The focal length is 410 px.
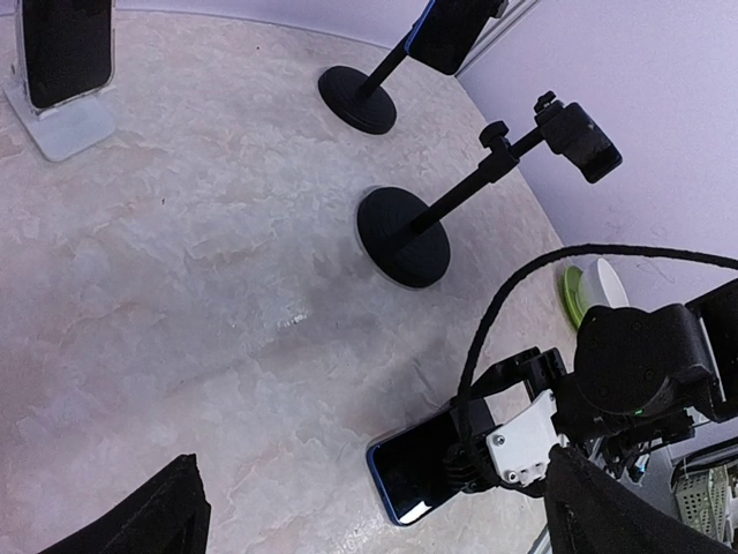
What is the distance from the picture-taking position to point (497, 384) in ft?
1.000

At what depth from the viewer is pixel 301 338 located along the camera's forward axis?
29.9 cm

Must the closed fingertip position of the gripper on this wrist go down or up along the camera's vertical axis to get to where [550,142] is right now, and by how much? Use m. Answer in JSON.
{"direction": "up", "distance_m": 0.145}

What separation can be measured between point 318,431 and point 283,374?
4.7cm

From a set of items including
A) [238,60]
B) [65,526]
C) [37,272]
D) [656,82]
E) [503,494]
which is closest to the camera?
[65,526]

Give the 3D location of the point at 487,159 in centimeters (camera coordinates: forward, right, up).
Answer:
(32.6, 9.9, 10.0)

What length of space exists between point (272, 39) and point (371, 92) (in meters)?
0.148

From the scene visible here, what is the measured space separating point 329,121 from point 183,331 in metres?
0.296

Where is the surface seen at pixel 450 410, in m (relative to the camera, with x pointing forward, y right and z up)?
(0.347, 0.071, -0.118)

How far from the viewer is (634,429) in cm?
50.8

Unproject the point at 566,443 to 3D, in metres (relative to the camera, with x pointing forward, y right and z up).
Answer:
(0.254, 0.142, -0.120)

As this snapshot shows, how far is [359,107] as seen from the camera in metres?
0.465

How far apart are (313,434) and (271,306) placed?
0.321ft

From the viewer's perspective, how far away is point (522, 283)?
0.536m

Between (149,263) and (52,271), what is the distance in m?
0.069

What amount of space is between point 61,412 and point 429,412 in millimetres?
282

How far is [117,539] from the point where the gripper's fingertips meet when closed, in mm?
63

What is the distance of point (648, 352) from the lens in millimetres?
171

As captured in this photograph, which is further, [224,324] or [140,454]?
[224,324]

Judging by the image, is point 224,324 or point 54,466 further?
point 224,324

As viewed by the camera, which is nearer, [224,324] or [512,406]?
[224,324]

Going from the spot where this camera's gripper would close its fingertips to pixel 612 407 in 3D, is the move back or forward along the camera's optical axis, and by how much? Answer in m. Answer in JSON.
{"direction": "forward", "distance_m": 0.086}

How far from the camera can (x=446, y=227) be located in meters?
0.479

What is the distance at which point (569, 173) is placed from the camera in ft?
2.401

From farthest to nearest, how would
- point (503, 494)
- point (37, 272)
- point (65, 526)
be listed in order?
point (503, 494), point (37, 272), point (65, 526)

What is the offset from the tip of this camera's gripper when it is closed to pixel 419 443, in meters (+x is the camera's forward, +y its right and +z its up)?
(0.218, 0.039, -0.084)

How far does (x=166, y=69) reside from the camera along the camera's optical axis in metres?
0.329
